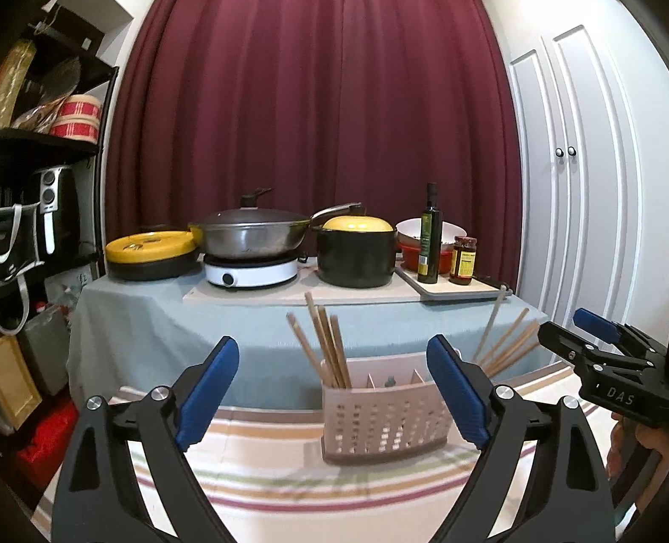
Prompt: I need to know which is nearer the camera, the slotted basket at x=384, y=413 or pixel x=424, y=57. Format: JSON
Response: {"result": "slotted basket at x=384, y=413"}

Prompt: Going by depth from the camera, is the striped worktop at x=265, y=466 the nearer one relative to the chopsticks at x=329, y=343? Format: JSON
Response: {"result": false}

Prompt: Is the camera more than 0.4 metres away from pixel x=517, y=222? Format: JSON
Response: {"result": true}

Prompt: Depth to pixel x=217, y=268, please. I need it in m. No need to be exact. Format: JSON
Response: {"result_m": 0.57}

